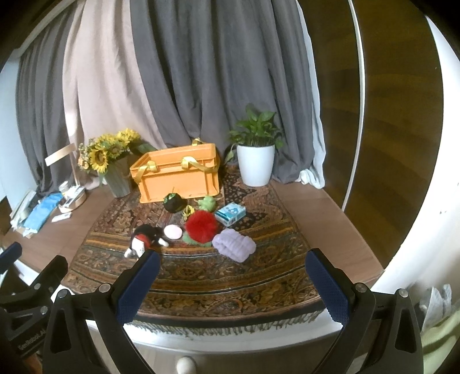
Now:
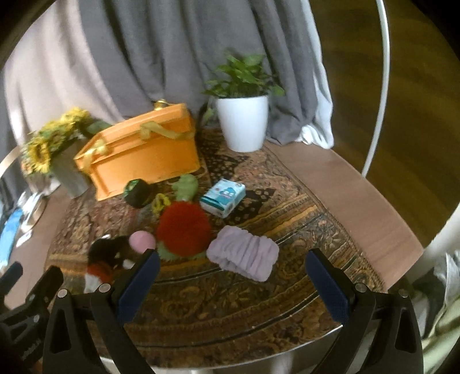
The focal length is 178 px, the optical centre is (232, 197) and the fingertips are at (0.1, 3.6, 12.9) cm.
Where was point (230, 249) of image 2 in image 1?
[225, 239]
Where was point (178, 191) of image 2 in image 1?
[202, 206]
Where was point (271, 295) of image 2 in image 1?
[245, 272]
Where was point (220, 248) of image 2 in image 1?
[219, 238]
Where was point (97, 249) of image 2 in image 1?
[141, 229]
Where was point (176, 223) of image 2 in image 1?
[197, 223]
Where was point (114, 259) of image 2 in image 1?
[153, 236]
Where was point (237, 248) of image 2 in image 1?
[229, 239]
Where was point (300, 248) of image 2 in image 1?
[272, 250]
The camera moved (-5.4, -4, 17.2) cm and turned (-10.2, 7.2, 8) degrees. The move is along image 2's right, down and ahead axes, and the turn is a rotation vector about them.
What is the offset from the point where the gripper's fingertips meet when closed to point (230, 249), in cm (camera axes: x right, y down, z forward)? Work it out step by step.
Same point in image 1: (225, 239)
Lens distortion: small
With the camera's turn undone = (225, 239) rotated by (10.2, -7.2, -8) degrees = (207, 209)
Shift in y = 209 - 249 = -40 px
Pixels from centre = 209 - 197 = 12 px
Depth = (focal length * move down - pixels from centre * move ahead) / shift = (178 * (-4) - 12 * 17.2) / (-40) = (-712 - 206.4) / (-40) = -918.4 / (-40) = 23.0 cm
Right of the camera = (x - centre x) * depth / focal length = (230 - 232) * 23.0 / 178 = -0.3 cm
Down from the camera = (y - centre y) * depth / focal length = (249 - 197) * 23.0 / 178 = 6.7 cm
From the fingertips = (right, down, depth) - fingertips = (-0.3, 6.7, 23.0) - (0.1, 3.6, 12.9) = (-0.4, 3.1, 10.1) cm
Between the fingers? no
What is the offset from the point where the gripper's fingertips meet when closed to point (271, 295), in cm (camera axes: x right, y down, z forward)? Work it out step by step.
Same point in image 1: (245, 272)
Lens distortion: too large to triangulate
Estimated depth ~ 21.4 cm
Right of the camera ~ 5.3 cm
Down from the camera ~ 13.4 cm
From the fingertips = (right, down, depth) - fingertips = (5.3, 13.4, 21.4) - (0.1, 3.6, 12.9) = (5.2, 9.8, 8.5) cm
Between the fingers? no
